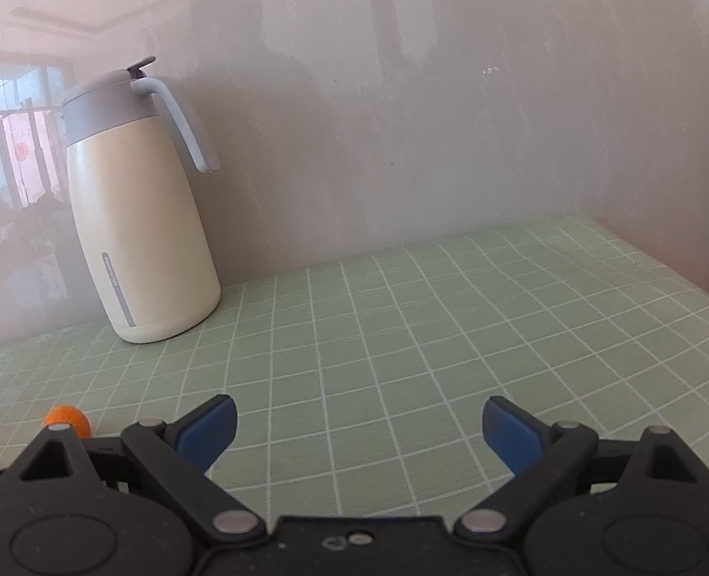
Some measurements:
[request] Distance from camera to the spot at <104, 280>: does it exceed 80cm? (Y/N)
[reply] N.
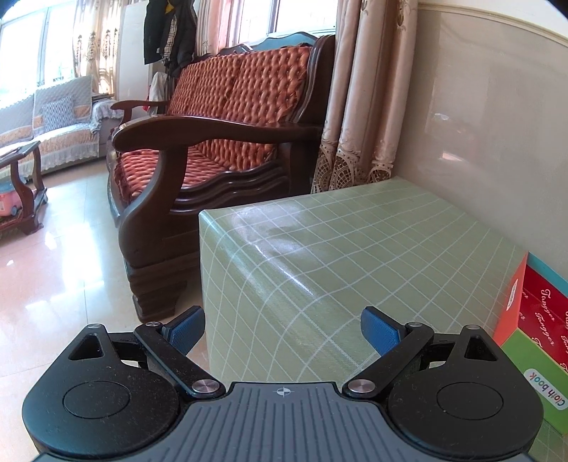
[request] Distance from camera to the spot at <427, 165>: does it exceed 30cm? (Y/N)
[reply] Y.
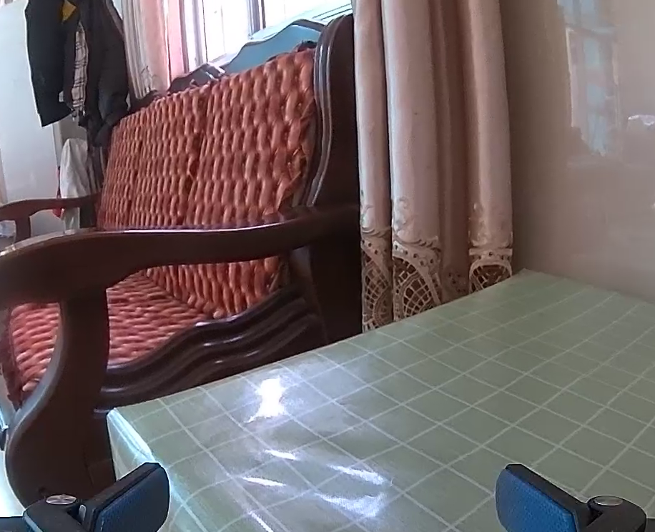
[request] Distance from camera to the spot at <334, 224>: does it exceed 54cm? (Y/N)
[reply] Y.
